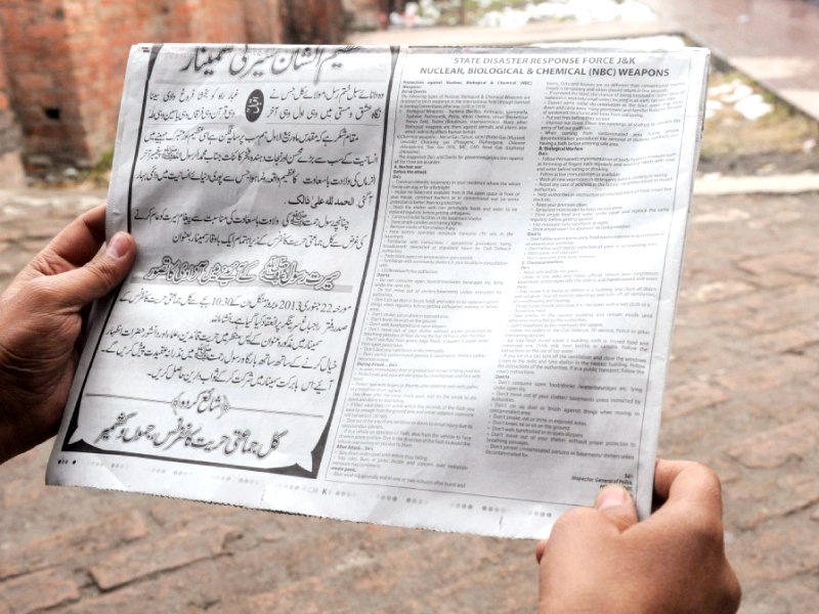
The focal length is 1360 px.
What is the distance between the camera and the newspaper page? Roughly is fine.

0.80 m

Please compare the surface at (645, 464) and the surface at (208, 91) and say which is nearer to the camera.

the surface at (645, 464)

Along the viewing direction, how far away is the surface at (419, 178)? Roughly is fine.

0.81 m

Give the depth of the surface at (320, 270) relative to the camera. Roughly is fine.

0.82 m

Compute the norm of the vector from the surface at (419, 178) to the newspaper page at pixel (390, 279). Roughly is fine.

0.06 m

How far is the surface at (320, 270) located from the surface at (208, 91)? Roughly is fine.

0.14 m

